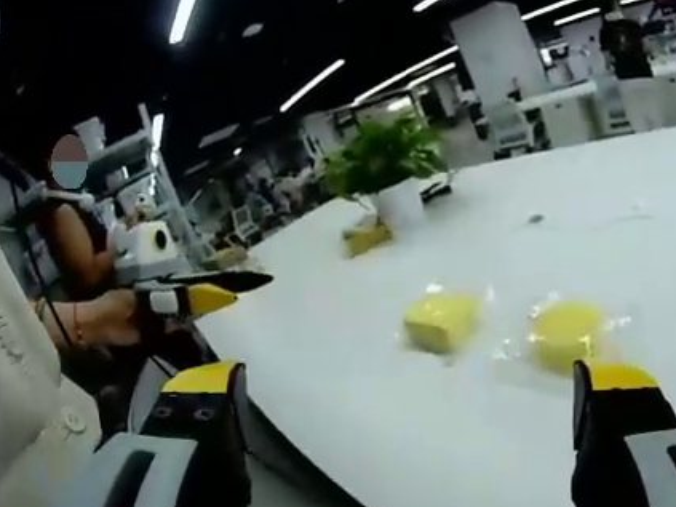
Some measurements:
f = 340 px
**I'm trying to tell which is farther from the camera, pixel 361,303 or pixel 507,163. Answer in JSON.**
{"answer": "pixel 507,163"}

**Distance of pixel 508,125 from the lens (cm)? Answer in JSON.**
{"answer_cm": 301.2}

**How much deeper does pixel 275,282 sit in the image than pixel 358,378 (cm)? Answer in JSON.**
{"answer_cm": 64.0}

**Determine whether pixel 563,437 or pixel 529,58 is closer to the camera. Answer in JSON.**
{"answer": "pixel 563,437"}

